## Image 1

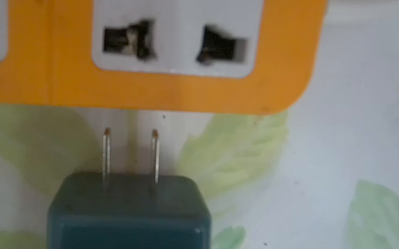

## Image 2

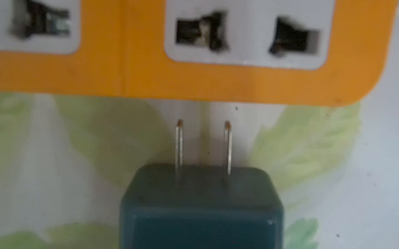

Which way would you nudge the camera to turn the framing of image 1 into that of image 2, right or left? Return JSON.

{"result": "left"}

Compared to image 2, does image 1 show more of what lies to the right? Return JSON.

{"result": "yes"}

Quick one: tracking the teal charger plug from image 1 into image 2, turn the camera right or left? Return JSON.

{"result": "right"}

